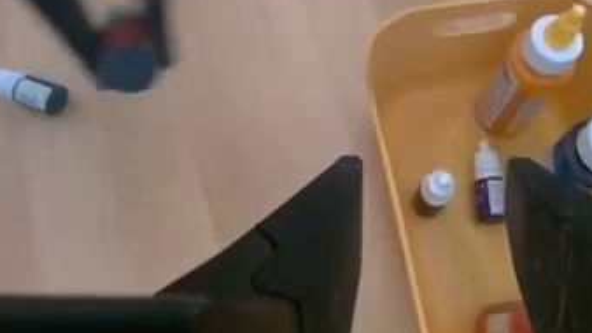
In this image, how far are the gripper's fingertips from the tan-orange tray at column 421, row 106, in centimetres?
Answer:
Roughly 25.5cm.
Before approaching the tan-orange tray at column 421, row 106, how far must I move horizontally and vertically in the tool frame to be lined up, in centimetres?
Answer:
Right 1.9cm, then down 7.9cm.
